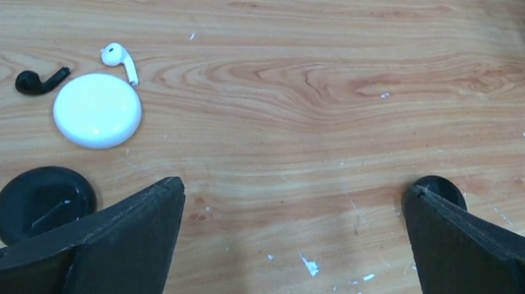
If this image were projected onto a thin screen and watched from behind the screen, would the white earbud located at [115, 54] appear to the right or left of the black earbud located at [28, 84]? left
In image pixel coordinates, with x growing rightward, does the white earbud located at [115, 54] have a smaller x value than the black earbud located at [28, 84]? no
